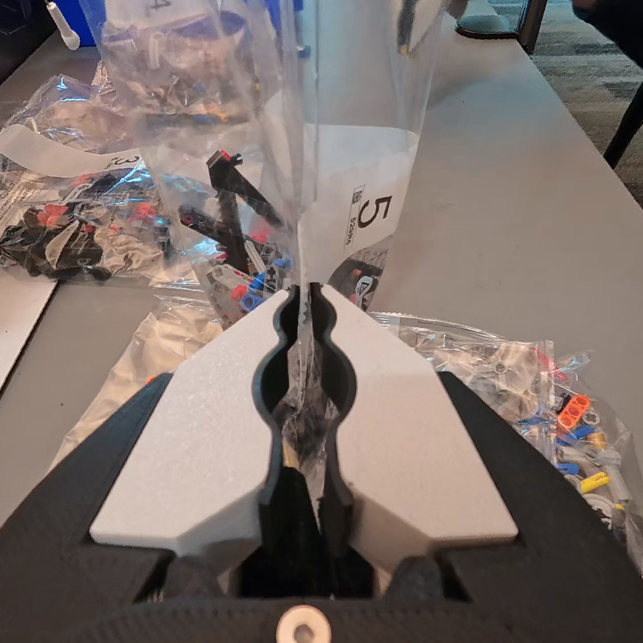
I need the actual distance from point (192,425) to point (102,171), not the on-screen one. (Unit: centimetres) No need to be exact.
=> 33 centimetres
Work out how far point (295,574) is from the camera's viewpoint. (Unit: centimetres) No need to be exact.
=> 17 centimetres
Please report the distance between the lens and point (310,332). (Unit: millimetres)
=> 141 millimetres
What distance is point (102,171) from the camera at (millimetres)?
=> 343 millimetres
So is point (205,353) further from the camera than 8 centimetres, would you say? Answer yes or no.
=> Yes
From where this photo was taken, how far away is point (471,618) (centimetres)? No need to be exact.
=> 5 centimetres
